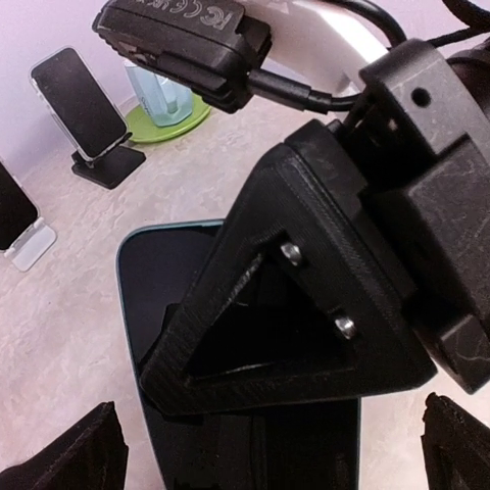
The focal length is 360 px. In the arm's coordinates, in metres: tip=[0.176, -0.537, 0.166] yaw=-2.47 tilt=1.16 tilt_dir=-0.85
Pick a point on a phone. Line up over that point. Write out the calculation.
Phone: pixel (160, 286)
Where the gripper would land: (276, 429)
Error right in the image ≈ -0.029 m
Error up in the image ≈ 0.034 m
Image right, in the arm's axes = (cos(yaw), sin(yaw)) = (cos(-2.47), sin(-2.47)) = (-0.783, -0.622)
Image up, in the arm's axes = (-sin(yaw), cos(yaw)) = (0.622, -0.783)
Move = error right × image right + error up × image up = -0.029 × (-0.783, -0.622) + 0.034 × (0.622, -0.783) = (0.044, -0.009) m
New position = tip + move = (0.176, -0.537) + (0.044, -0.009) = (0.220, -0.546) m
Length of the move = √(0.044² + (-0.009)²) = 0.045 m
Lined up already (within 0.02 m)? 0.045 ≥ 0.02, so no
